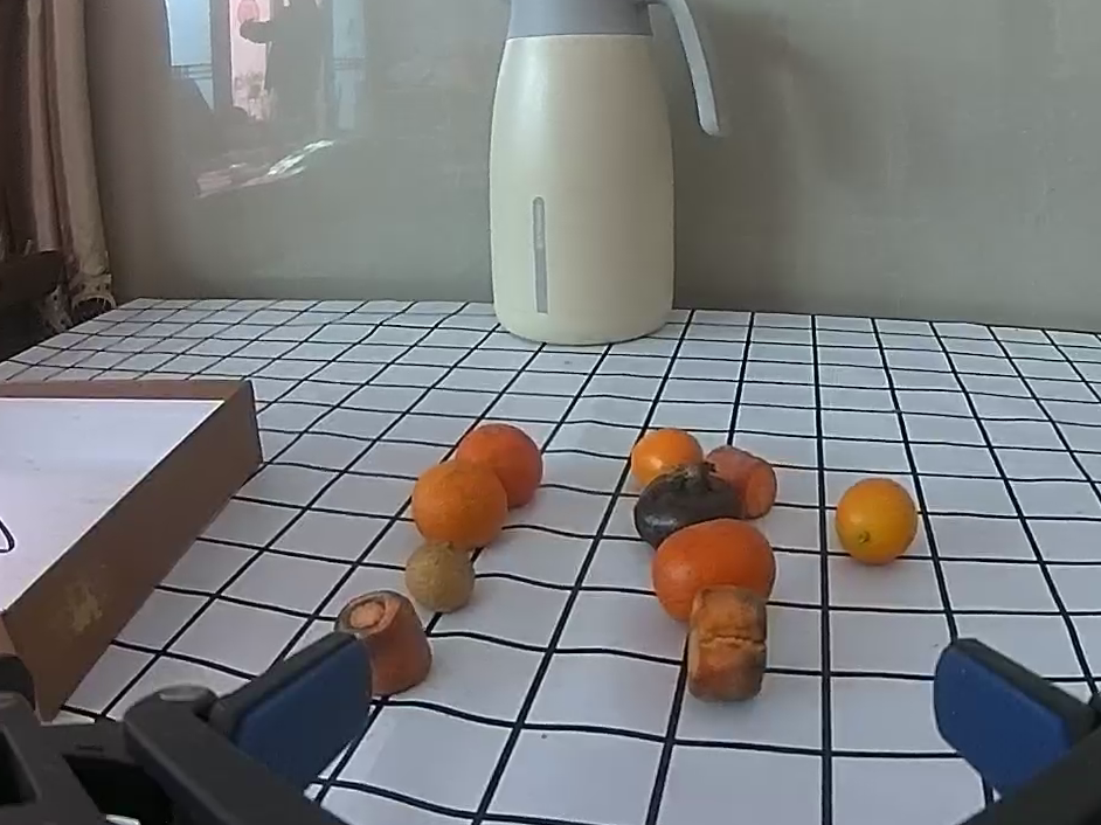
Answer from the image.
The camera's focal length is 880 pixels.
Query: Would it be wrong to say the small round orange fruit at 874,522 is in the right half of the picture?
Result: no
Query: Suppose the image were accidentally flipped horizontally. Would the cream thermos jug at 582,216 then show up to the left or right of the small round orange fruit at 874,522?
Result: right
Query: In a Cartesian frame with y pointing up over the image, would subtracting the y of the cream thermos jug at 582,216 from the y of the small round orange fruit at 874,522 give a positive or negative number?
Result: negative
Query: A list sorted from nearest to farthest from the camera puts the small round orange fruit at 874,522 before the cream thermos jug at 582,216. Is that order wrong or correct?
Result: correct
